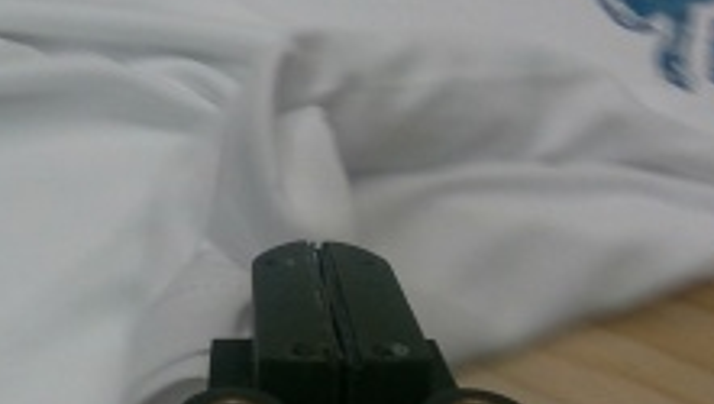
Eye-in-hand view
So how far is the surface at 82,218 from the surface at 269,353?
Approx. 8.5 centimeters
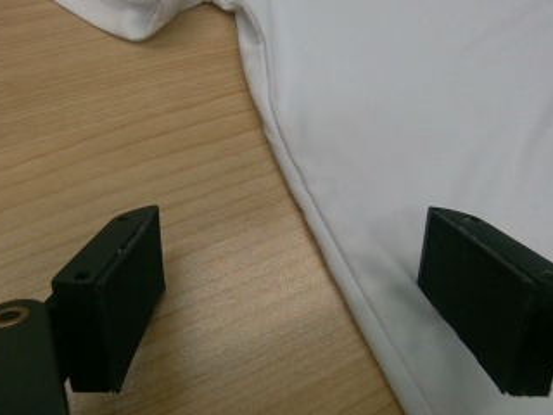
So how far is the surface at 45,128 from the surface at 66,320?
Approx. 9.5 centimeters
